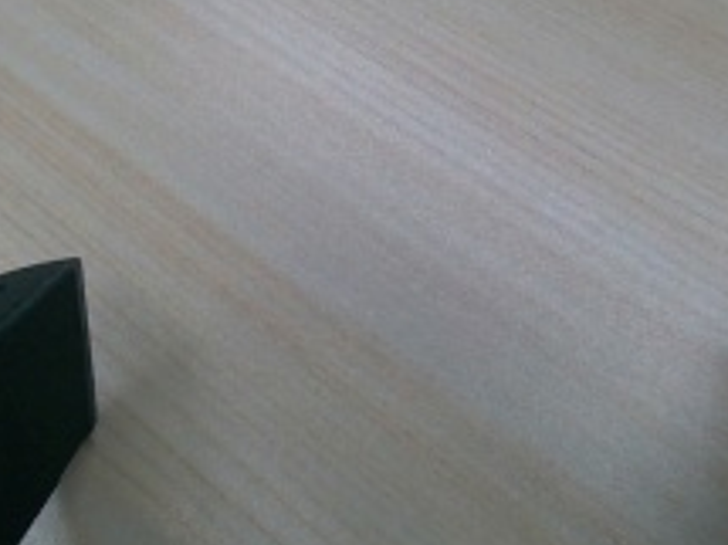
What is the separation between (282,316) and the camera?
10.5cm

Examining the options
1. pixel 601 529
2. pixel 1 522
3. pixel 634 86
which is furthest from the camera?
pixel 634 86

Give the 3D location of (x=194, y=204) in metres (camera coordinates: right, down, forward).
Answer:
(-0.026, -0.010, 0.112)

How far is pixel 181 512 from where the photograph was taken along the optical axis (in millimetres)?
95

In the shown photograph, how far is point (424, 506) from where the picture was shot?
0.310 ft

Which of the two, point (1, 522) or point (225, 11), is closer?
point (1, 522)

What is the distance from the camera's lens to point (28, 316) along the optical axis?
70 mm

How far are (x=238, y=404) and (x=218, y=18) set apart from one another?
68mm

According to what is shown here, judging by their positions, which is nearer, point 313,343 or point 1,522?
point 1,522

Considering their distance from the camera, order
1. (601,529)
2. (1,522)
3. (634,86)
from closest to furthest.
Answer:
(1,522) < (601,529) < (634,86)

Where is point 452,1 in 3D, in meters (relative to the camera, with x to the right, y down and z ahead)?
(0.016, -0.048, 0.127)

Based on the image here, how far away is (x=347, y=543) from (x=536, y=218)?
0.174 ft

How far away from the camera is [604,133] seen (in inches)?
4.57

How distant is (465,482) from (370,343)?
0.022 metres

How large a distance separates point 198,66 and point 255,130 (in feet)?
0.055

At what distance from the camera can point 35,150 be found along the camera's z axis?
11.6 centimetres

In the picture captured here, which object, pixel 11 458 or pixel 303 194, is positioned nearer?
pixel 11 458

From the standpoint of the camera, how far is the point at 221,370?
0.102m

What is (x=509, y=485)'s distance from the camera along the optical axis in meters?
0.095

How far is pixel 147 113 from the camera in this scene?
119 mm

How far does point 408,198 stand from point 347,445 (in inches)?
1.49

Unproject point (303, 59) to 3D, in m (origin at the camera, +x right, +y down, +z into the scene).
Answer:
(-0.010, -0.036, 0.123)

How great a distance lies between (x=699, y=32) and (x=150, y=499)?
0.114 m
